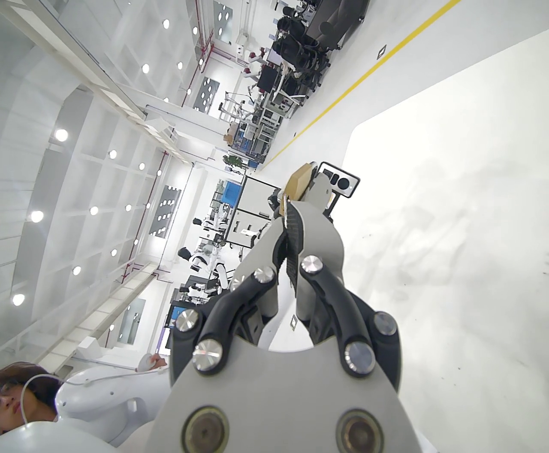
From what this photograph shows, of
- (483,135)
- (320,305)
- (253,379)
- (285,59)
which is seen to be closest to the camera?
(253,379)

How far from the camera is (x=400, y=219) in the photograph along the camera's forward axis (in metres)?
0.409

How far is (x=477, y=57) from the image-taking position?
3.482ft

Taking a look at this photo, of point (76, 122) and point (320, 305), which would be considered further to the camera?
point (76, 122)

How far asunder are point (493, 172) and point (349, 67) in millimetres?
3284

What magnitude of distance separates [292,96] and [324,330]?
5.050m

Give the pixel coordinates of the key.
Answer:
[282, 204]

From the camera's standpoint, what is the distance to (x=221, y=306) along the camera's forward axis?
7.3cm

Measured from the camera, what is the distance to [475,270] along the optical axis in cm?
26.2

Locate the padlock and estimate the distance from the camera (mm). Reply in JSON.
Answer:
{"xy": [300, 179], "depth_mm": 188}

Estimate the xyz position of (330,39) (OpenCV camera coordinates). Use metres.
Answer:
(0.816, -2.882, 3.243)

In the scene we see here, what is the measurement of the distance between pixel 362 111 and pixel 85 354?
6.239 metres

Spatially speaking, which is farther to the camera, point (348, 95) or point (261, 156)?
point (261, 156)

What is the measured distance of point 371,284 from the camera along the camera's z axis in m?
0.432

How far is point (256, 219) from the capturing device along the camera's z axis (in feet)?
7.601

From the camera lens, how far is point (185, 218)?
6.561m

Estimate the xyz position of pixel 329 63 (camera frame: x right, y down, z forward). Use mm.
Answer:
(915, -2803, 3700)

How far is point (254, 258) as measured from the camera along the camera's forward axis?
10.1cm

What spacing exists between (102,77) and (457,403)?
177.35 inches
